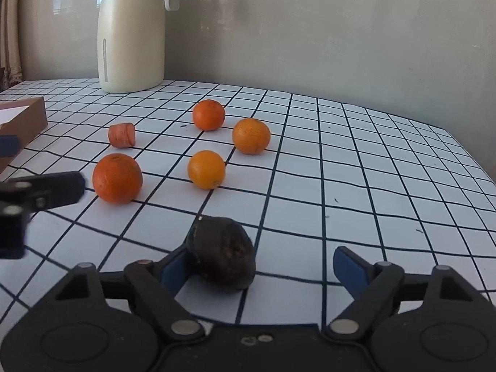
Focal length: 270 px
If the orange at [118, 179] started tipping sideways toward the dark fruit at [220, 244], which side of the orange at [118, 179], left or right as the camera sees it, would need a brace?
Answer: right
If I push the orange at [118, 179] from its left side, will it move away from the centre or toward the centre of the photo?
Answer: toward the centre
